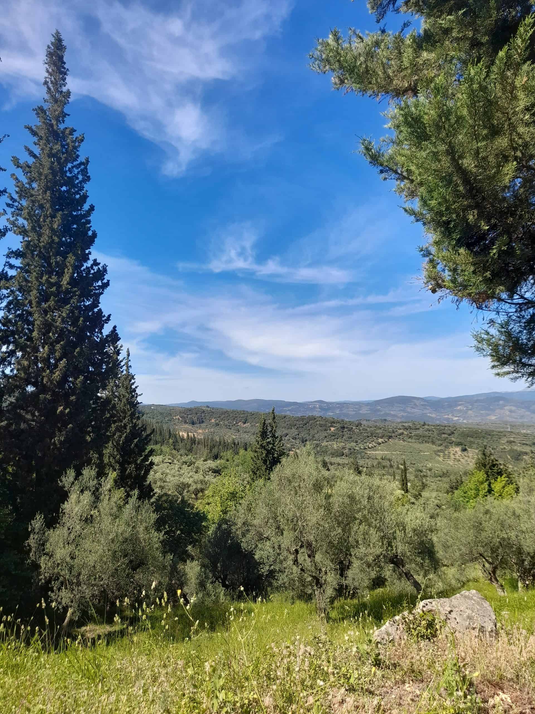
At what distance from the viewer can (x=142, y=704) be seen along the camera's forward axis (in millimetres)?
2462

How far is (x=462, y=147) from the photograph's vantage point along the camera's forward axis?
14.3 feet

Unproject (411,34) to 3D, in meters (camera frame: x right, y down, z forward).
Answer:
(2.72, -6.11, 6.12)

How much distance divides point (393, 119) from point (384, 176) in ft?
2.86

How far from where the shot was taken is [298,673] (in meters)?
3.04

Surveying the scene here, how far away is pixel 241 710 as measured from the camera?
2.56 m

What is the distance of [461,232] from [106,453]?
2746 cm

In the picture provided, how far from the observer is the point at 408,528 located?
51.1ft

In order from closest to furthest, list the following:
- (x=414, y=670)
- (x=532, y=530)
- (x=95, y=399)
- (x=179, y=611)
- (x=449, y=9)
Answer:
1. (x=414, y=670)
2. (x=449, y=9)
3. (x=179, y=611)
4. (x=532, y=530)
5. (x=95, y=399)

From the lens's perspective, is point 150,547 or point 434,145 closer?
point 434,145

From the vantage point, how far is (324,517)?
13685mm

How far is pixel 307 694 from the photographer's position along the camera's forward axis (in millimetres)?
2788

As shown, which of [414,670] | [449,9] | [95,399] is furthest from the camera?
[95,399]

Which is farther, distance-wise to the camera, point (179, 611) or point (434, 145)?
point (179, 611)

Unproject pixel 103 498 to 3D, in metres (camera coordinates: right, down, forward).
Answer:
(-7.56, 6.53, 14.77)

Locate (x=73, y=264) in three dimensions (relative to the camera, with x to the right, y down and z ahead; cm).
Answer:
(-1311, -620, 2171)

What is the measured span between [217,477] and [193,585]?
157ft

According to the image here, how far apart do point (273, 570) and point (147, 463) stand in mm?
13597

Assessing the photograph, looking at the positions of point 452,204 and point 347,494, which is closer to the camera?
point 452,204

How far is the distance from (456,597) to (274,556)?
11939mm

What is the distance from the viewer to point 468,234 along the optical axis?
15.9 feet

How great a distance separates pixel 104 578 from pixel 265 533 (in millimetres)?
7752

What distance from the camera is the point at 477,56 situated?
5.64 meters
